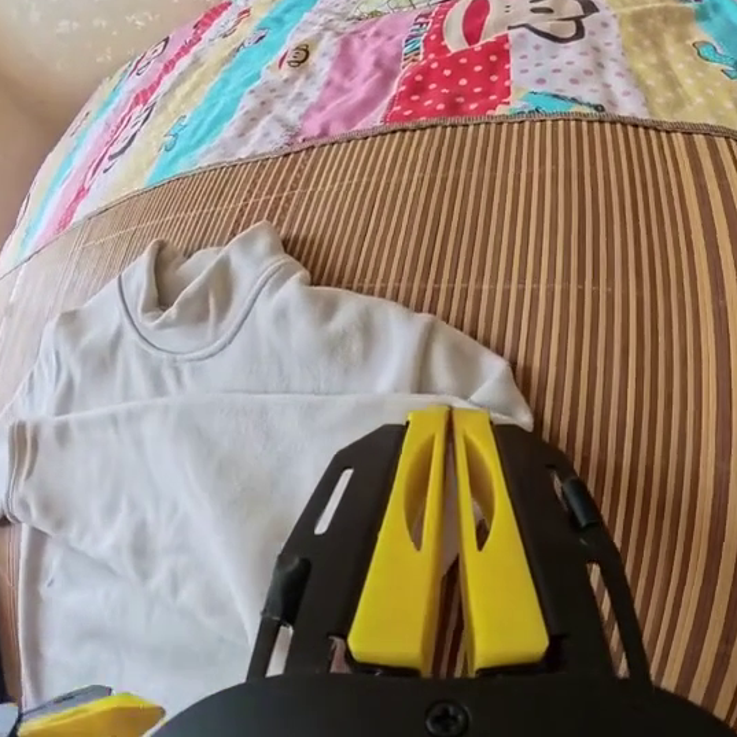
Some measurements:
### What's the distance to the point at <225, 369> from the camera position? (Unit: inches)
10.1 inches.

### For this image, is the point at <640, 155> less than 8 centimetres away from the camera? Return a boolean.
False

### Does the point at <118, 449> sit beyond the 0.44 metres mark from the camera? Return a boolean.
False

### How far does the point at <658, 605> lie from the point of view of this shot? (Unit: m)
I'd estimate 0.121 metres.

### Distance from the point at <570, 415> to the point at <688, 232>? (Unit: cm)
Just about 14.0 centimetres.

